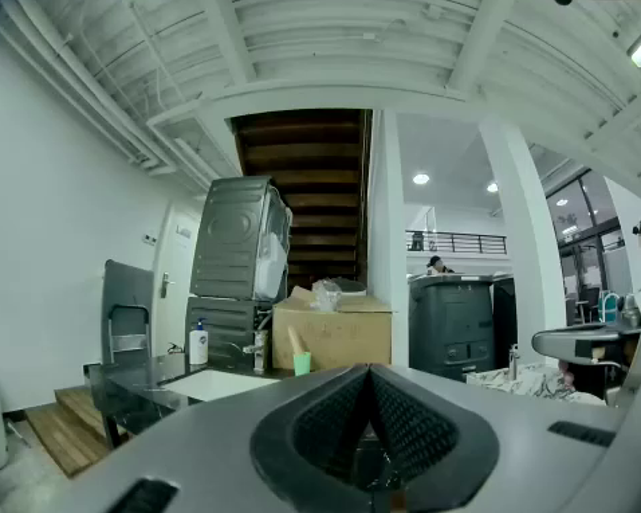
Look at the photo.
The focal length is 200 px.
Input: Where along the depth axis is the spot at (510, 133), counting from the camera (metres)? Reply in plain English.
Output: From where the picture was taken, the spot at (510, 133) is about 0.97 metres away.
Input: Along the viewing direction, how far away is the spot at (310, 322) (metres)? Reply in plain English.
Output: Looking through the camera, the spot at (310, 322) is about 0.85 metres away.
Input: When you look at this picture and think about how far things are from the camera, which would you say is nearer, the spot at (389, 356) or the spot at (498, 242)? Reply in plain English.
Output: Between the spot at (498, 242) and the spot at (389, 356), the nearer to the camera turns out to be the spot at (389, 356).
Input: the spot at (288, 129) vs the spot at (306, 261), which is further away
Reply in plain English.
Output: Depth comparison of the spot at (288, 129) and the spot at (306, 261): the farther is the spot at (306, 261).
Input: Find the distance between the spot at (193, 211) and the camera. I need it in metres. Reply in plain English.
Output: The range from the camera to the spot at (193, 211) is 3.15 metres.
